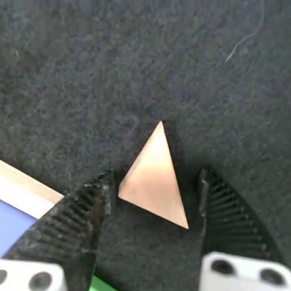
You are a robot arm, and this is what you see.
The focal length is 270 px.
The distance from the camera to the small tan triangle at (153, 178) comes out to 11 centimeters.
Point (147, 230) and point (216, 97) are 7 centimeters apart.
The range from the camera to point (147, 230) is 13 centimeters.
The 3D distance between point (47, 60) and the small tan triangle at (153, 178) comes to 6 centimeters.
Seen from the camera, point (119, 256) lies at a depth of 14 centimeters.
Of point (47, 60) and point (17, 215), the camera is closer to point (47, 60).
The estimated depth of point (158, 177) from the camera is 11 centimeters.
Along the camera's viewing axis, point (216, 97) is 11 centimeters out.
